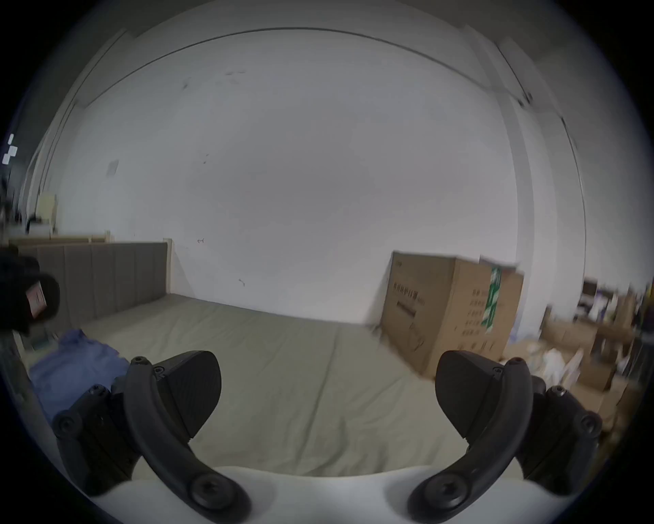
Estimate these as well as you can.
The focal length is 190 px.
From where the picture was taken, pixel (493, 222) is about 123.0 centimeters away.
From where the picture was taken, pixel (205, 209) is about 108.4 centimeters away.
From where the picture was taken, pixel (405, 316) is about 90.8 centimeters away.
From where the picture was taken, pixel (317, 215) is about 114.9 centimeters away.
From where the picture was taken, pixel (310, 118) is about 108.7 centimeters away.
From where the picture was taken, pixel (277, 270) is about 115.6 centimeters away.
